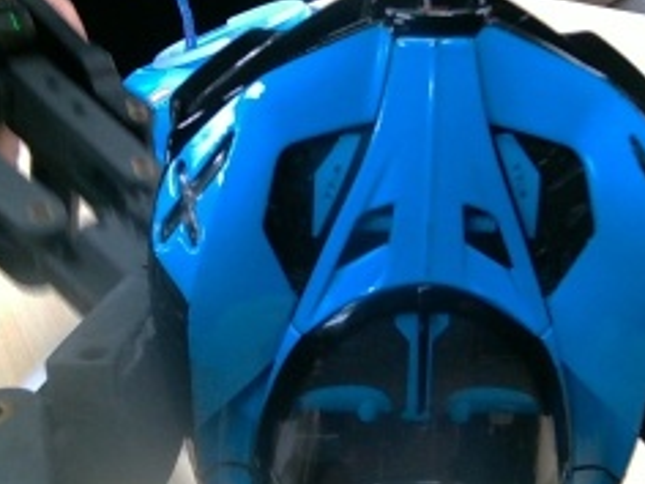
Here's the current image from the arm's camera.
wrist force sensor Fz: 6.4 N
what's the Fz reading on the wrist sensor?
The wrist sensor reads 6.4 N on Fz.
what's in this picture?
A close-up of a shiny blue and black toy sports car, with dark grey mechanical parts along the left side.
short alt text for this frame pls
Close-up of a glossy blue model car
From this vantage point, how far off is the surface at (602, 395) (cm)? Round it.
The range from the camera to the surface at (602, 395) is 7 cm.
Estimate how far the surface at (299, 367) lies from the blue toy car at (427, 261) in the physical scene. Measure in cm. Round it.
The real-world distance between the blue toy car at (427, 261) and the surface at (299, 367) is approximately 2 cm.
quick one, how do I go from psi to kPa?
Multiply the psi value by about 6.895 to get kPa.
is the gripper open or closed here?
Can't tell from this view
